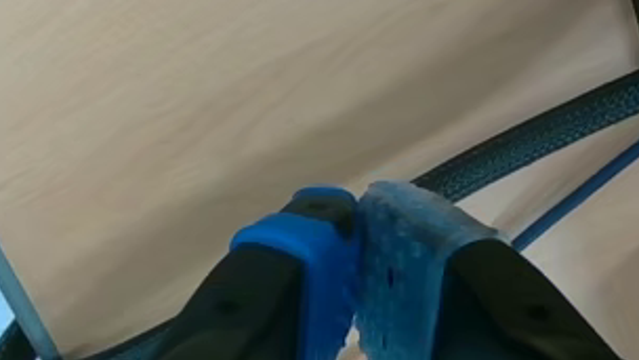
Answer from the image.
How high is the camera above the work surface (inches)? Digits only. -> 10.8
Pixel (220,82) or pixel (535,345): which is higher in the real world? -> pixel (535,345)
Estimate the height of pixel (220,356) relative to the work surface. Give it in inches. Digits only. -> 7.7
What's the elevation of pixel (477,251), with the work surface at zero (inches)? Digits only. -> 7.1
